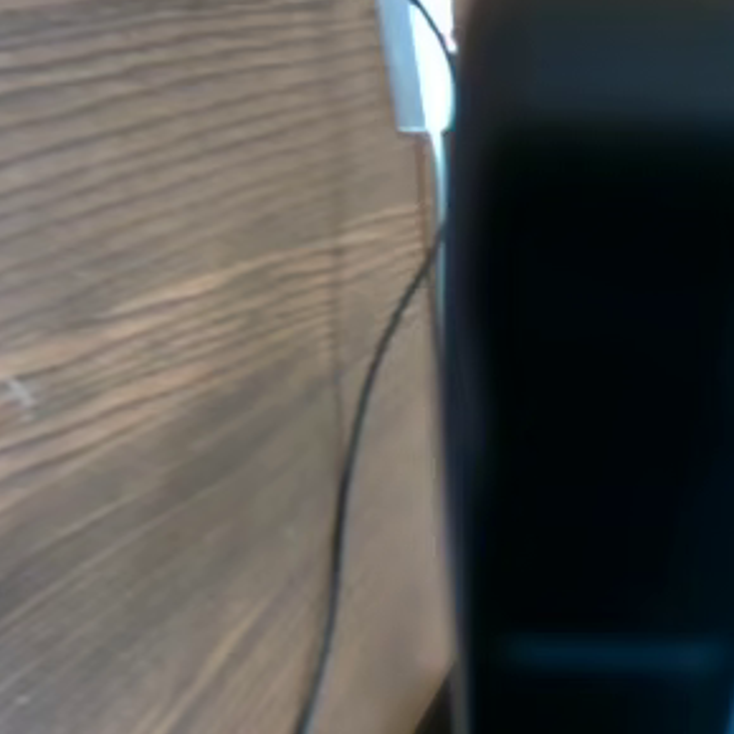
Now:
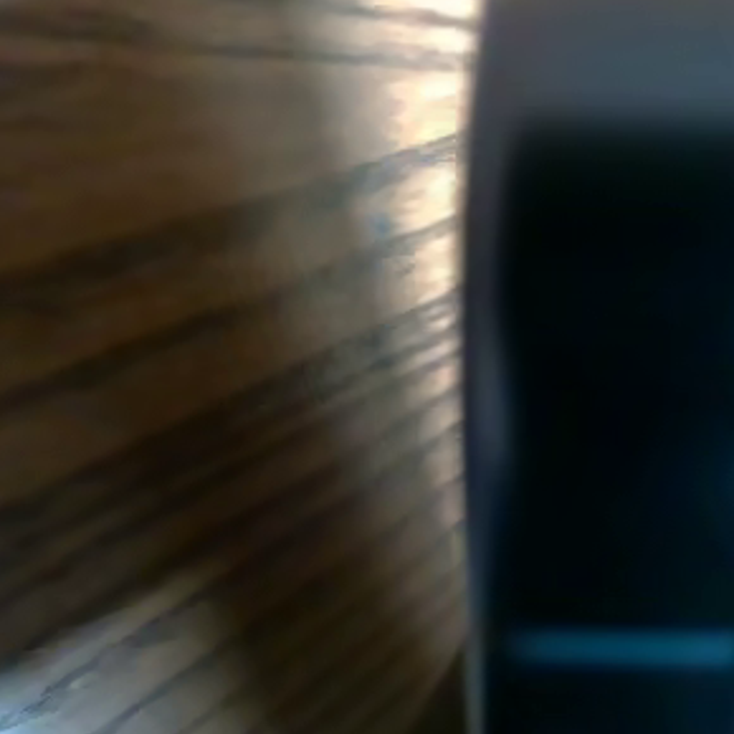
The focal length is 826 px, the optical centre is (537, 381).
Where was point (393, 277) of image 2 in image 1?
out of view
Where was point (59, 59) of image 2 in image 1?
out of view
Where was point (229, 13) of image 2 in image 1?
out of view
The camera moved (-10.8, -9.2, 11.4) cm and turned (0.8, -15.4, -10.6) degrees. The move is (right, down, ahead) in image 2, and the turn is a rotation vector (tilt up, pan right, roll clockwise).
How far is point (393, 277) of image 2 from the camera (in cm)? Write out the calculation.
Match in image 1: out of view, so can't triangulate
Depth by eye: about 11.3 cm
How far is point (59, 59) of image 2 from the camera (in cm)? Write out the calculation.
Match in image 1: out of view, so can't triangulate
Depth by eye: about 7.3 cm
